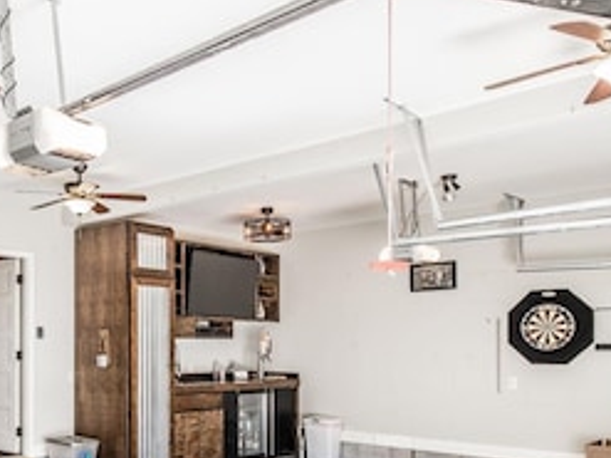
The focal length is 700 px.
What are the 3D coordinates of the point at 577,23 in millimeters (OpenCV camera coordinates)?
(999, -766, 3302)

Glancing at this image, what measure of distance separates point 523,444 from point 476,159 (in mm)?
3101

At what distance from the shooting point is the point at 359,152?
16.8 feet

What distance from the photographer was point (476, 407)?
745 cm

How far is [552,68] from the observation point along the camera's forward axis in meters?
3.92

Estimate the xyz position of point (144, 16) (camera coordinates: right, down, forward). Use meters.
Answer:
(-0.72, -0.91, 3.13)

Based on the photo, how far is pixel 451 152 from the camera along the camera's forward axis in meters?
5.24

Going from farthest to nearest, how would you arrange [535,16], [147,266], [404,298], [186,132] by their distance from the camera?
[404,298]
[147,266]
[186,132]
[535,16]

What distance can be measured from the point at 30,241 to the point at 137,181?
55.4 inches

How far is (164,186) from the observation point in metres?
6.10

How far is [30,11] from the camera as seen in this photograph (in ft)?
9.73

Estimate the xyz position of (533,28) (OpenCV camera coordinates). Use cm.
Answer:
(93, -84, 363)

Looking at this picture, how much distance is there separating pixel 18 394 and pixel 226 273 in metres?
2.83

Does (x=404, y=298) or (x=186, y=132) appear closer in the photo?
(x=186, y=132)

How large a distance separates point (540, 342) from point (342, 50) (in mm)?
4402

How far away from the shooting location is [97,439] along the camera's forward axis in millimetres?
6447

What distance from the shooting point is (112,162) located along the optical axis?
532 cm

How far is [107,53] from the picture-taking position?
345 cm

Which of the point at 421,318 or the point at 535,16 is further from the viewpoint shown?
the point at 421,318

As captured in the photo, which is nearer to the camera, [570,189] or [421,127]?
[421,127]

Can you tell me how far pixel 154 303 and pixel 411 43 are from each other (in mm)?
3991

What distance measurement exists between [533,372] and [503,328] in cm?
50

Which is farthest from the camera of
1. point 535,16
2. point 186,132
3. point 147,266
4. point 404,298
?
point 404,298
